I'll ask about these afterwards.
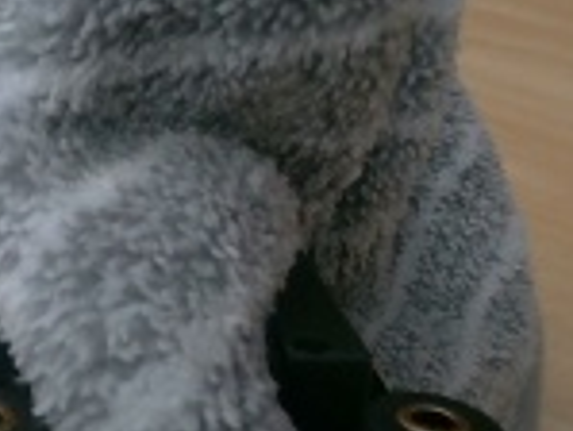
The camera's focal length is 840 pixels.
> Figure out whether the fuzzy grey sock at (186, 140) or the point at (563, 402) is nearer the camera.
the fuzzy grey sock at (186, 140)
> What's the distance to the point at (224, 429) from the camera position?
roughly 2.7 in
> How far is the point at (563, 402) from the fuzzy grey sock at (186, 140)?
roughly 7.3 in
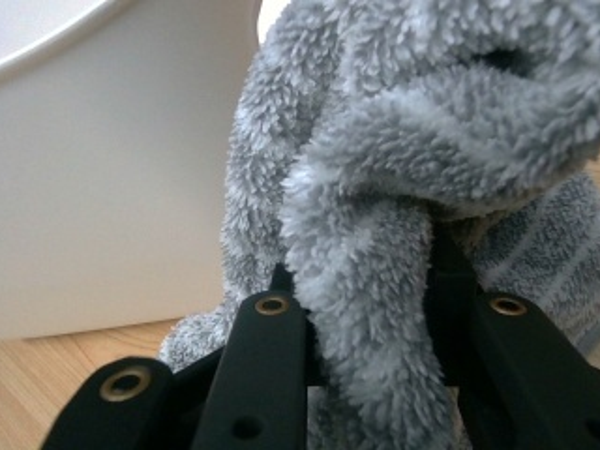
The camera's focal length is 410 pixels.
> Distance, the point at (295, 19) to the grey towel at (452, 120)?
roughly 1.4 in
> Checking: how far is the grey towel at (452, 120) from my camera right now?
roughly 2.5 in
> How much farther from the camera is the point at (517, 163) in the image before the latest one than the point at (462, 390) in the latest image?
8.7 in
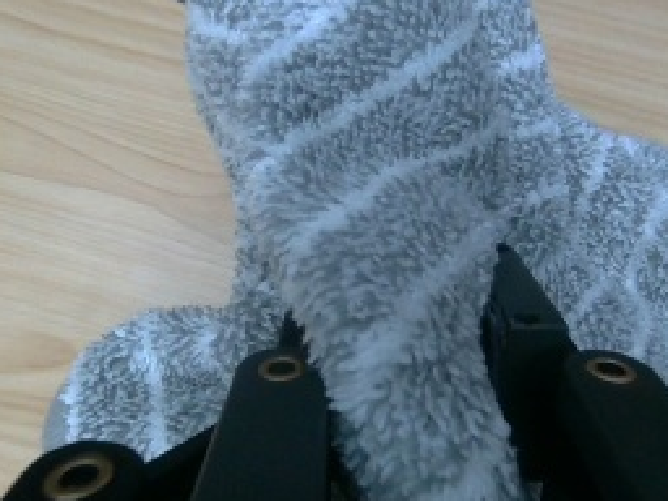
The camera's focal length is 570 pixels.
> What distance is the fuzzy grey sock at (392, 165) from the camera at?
roughly 3.5 in
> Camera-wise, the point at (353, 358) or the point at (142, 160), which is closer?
the point at (353, 358)
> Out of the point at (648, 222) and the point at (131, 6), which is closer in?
the point at (648, 222)
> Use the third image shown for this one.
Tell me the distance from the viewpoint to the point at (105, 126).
roughly 7.8 in
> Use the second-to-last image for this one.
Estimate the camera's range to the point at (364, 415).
roughly 2.7 in
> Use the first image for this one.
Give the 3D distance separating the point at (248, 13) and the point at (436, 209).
roughly 2.6 in
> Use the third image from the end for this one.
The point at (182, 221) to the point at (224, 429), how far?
roughly 0.8 in
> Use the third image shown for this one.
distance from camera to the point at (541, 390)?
roughly 3.0 in
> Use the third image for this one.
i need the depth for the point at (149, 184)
roughly 7.4 in
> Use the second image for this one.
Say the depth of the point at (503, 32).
roughly 2.3 in
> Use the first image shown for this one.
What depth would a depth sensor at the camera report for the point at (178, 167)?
roughly 3.2 in
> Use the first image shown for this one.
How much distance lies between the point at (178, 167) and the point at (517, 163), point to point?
roughly 9.1 in
